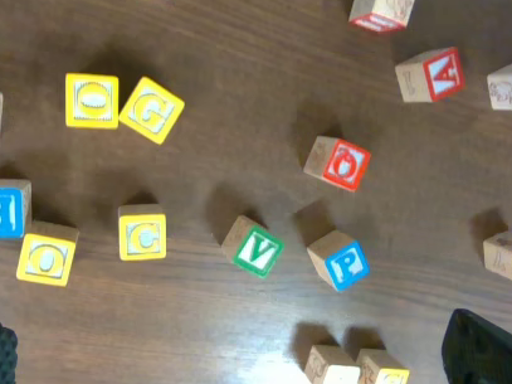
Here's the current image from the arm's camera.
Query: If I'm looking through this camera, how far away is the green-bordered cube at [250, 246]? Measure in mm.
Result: 287
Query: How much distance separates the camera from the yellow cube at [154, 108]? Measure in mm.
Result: 252
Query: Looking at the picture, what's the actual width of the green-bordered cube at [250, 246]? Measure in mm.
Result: 38
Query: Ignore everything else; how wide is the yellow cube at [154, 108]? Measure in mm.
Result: 31
